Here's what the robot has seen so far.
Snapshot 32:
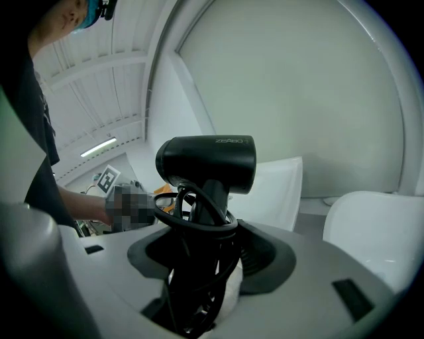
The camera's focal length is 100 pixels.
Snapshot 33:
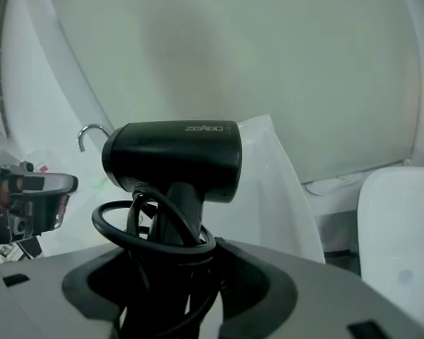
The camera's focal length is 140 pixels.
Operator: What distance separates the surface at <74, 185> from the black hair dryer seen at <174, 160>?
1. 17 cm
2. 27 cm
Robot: 1.
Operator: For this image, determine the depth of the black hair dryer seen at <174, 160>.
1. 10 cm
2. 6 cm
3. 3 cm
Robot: 1.
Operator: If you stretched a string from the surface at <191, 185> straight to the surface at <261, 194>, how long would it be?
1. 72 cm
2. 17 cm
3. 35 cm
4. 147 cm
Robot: 2.
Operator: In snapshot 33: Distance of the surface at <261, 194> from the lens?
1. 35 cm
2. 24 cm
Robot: 2.
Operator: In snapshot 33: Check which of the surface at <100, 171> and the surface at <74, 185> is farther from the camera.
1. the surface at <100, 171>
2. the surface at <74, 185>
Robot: 1.
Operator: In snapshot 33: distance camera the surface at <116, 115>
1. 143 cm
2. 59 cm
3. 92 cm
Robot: 2.
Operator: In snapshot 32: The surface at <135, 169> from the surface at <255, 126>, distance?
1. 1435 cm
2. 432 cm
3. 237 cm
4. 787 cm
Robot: 2.
